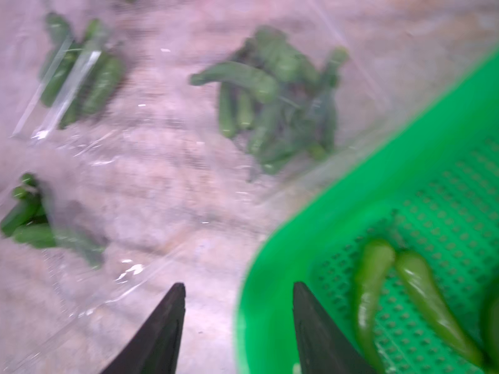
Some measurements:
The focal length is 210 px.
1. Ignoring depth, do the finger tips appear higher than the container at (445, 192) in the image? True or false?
False
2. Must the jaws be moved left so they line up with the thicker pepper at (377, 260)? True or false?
False
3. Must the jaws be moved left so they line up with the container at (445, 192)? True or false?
False
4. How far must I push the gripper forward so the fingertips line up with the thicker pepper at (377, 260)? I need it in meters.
Roughly 0.055 meters
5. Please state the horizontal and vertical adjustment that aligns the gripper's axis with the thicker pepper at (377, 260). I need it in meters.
Right: 0.105 meters, down: 0.035 meters
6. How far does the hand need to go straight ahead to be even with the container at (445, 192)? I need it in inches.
Roughly 3.2 inches
